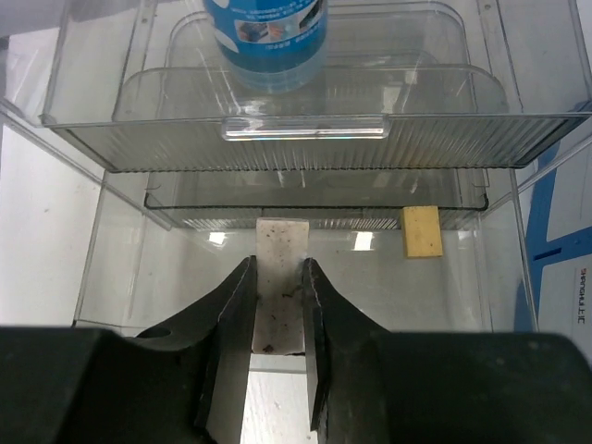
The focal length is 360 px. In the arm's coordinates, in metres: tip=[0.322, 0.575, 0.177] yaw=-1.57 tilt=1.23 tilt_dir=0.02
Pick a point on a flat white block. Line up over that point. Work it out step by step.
Flat white block: at (281, 236)
Where the gripper would land: (280, 267)
Error right in the image ≈ 0.002 m
Error up in the image ≈ 0.009 m
Image right, in the arm's axes = (cos(yaw), sin(yaw)) = (cos(-1.57), sin(-1.57)) = (0.001, -1.000)
Image up, in the arm's axes = (-sin(yaw), cos(yaw)) = (1.000, 0.001)
Move = error right × image right + error up × image up = 0.002 × (0.001, -1.000) + 0.009 × (1.000, 0.001) = (0.009, -0.002) m
New position = tip + move = (0.322, 0.575) + (0.009, -0.002) = (0.331, 0.573) m
Distance to move = √(0.009² + (-0.002)²) = 0.009 m
Already lined up (within 0.02 m)? 0.009 < 0.02, so yes
